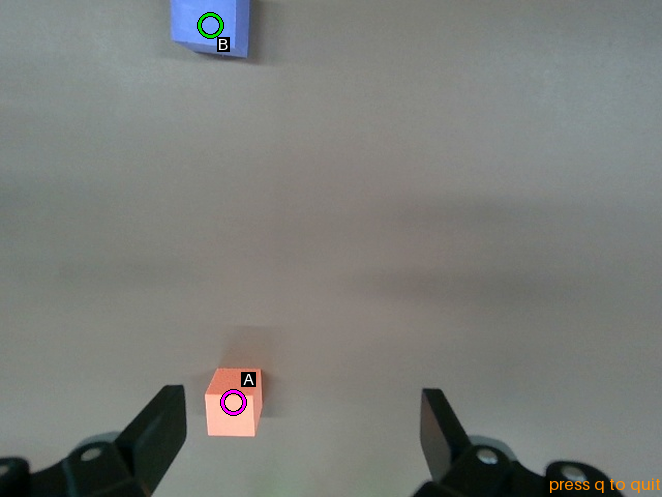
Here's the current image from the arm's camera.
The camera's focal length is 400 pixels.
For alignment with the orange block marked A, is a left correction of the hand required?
yes
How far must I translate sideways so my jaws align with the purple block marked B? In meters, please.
0.101 metres to the left
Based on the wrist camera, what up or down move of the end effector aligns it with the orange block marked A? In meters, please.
0.168 metres down
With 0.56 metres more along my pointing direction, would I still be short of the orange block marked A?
no
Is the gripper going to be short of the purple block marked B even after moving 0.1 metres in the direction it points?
yes
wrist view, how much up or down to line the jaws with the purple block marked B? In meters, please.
0.243 metres up
